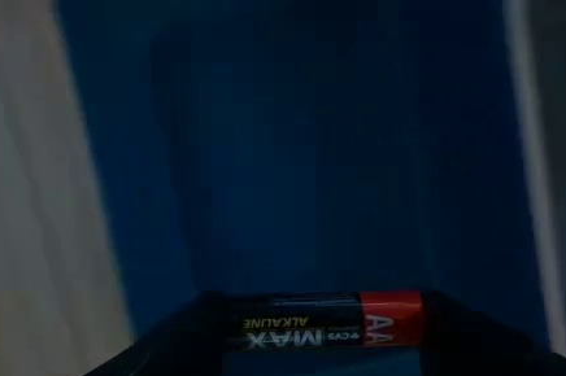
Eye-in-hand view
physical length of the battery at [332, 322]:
4 cm
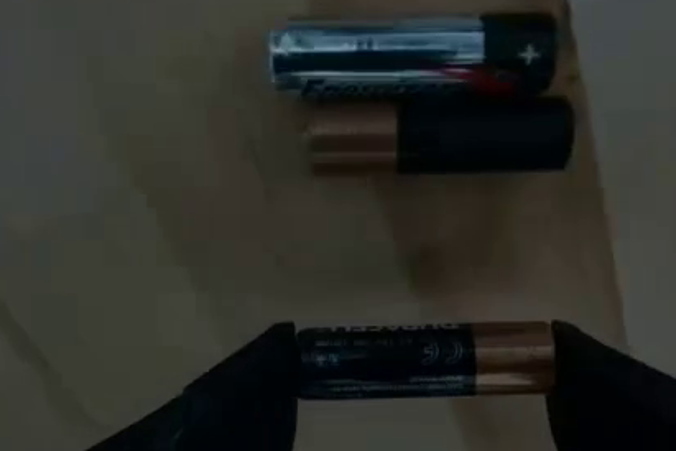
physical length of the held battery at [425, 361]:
4 cm
